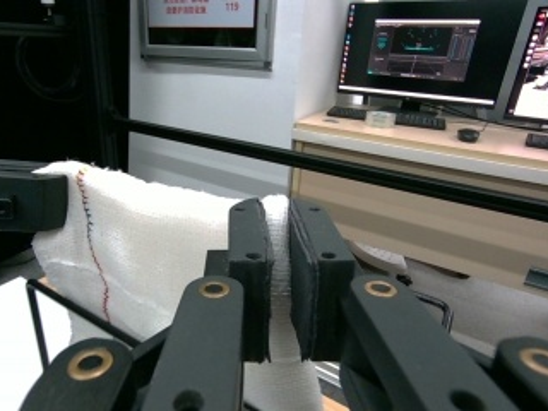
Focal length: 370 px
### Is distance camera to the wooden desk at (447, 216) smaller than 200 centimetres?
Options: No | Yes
Yes

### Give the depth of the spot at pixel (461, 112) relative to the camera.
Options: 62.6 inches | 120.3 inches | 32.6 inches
62.6 inches

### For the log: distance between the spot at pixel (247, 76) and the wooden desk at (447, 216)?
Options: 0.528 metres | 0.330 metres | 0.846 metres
0.846 metres

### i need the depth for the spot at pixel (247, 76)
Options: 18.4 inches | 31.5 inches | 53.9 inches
53.9 inches

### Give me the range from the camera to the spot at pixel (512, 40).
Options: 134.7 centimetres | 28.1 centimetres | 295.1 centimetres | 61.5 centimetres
134.7 centimetres

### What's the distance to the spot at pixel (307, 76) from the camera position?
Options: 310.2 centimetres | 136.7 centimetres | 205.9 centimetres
136.7 centimetres

